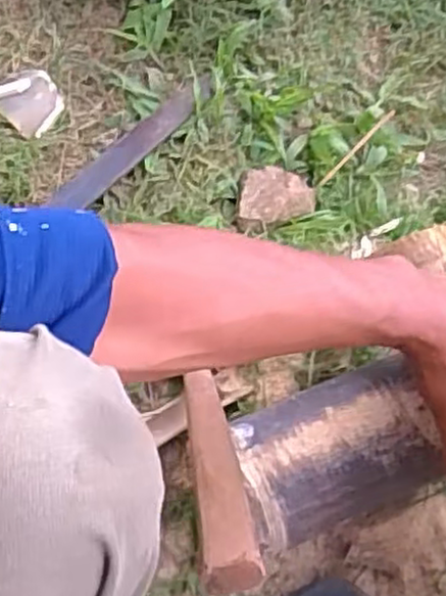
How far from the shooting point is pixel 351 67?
846 millimetres

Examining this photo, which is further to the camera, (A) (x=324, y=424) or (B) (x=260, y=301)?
(A) (x=324, y=424)

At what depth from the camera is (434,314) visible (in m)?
0.432

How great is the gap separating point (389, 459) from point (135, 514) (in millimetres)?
374

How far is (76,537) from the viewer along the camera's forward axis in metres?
0.213

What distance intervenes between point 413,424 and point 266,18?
1.618ft

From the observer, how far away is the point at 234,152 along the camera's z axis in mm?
764

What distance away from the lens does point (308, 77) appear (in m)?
0.824

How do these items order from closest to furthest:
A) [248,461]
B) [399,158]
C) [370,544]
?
[248,461] < [370,544] < [399,158]

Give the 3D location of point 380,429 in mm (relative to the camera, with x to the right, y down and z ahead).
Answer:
(117, 98, 580)

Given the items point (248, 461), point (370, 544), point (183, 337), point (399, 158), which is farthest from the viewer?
point (399, 158)

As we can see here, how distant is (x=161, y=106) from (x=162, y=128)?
0.028 meters

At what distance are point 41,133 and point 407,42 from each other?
443 millimetres

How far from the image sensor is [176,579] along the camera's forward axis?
61.4 centimetres

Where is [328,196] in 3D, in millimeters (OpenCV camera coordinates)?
(106, -104, 761)

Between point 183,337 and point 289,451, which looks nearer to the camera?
point 183,337

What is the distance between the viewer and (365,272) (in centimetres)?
42.8

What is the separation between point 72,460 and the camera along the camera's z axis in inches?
8.66

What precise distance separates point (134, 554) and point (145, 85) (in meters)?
0.650

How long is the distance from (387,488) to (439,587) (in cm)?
10.9

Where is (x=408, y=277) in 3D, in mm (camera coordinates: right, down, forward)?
(106, -13, 437)

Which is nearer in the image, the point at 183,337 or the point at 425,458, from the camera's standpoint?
the point at 183,337

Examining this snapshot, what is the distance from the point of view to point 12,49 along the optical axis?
803 millimetres
